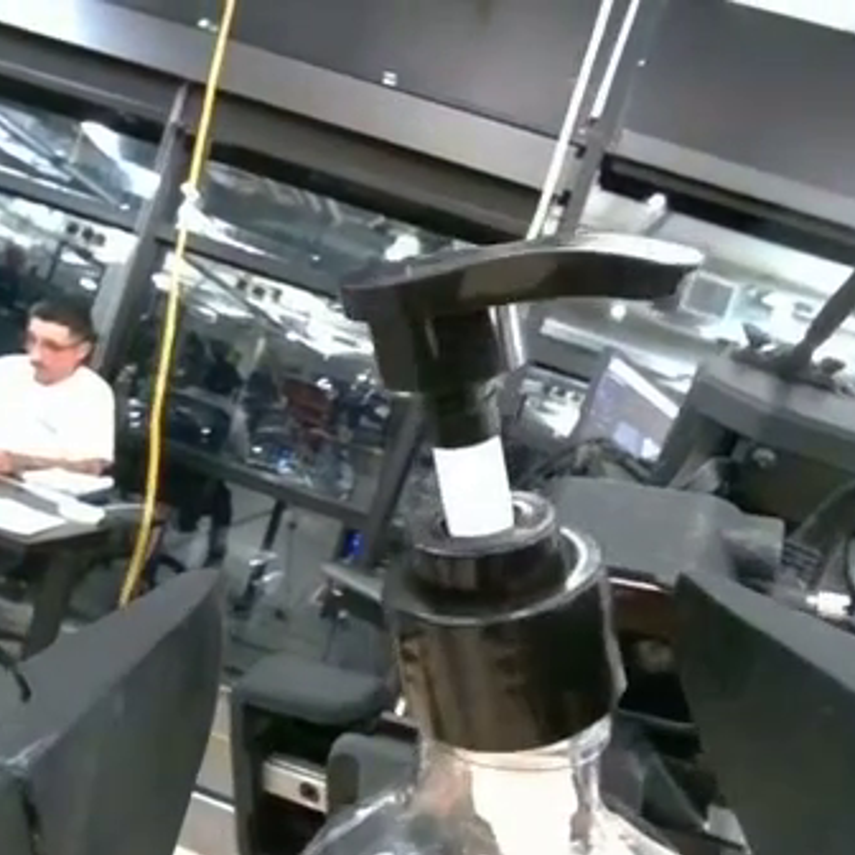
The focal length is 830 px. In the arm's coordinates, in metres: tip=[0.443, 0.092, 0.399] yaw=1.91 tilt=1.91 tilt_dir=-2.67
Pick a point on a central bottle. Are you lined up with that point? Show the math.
Central bottle: pixel (497, 841)
Where the gripper would land if it went straight down: (437, 609)
Gap right in the image ≈ 0.019 m
Gap up in the image ≈ 0.002 m
Image right, in the arm's axes = (cos(yaw), sin(yaw)) = (cos(1.91), sin(1.91)) = (-0.333, 0.943)
Image up, in the arm's axes = (-sin(yaw), cos(yaw)) = (-0.943, -0.333)
Move = gap right * image right + gap up * image up = 0.019 * (-0.333, 0.943) + 0.002 * (-0.943, -0.333) = (-0.008, 0.017) m
Target = tip + move = (0.443, 0.092) + (-0.008, 0.017) = (0.435, 0.109) m
Length of the move = sqrt((-0.008)^2 + 0.017^2) = 0.019 m
Lined up (within 0.02 m)? 0.019 < 0.02, so yes
